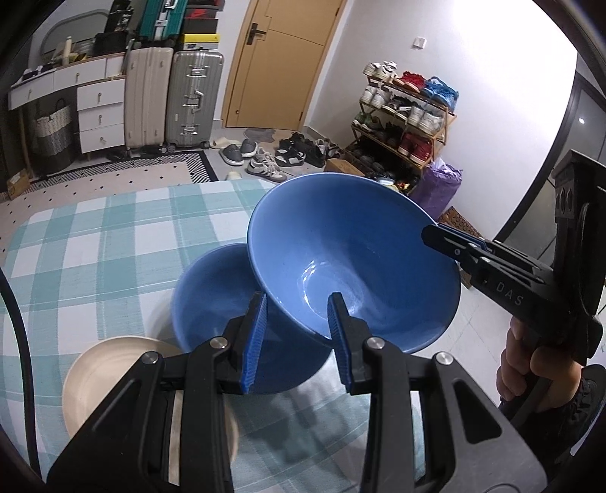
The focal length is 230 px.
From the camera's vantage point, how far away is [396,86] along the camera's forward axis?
1.23m

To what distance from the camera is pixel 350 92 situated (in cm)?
188.8

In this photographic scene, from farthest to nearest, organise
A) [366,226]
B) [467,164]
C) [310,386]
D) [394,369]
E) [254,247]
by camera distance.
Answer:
[467,164] > [310,386] > [366,226] > [254,247] > [394,369]

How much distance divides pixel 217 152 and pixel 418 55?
1752 mm

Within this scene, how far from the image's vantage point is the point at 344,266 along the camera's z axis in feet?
0.71

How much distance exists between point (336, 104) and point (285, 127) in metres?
0.63

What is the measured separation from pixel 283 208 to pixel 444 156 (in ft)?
5.37

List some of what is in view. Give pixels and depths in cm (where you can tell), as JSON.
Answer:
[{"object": "large glossy blue bowl", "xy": [352, 250], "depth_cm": 22.2}, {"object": "smaller blue bowl", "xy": [212, 300], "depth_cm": 26.0}, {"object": "round cream plate", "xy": [110, 372]}]

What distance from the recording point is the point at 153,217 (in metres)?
0.39

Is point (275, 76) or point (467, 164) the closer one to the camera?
point (467, 164)

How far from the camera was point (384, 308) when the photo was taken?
0.626 ft

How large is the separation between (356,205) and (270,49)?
2197 mm

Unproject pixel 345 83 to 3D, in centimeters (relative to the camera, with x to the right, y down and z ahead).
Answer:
(48.2, -149.7, 188.8)

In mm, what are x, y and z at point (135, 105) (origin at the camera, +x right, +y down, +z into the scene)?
(-1026, -836, 1042)

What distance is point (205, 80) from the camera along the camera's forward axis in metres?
1.18

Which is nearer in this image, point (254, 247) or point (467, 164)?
point (254, 247)

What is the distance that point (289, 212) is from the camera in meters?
0.20

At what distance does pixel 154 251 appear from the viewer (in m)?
0.34
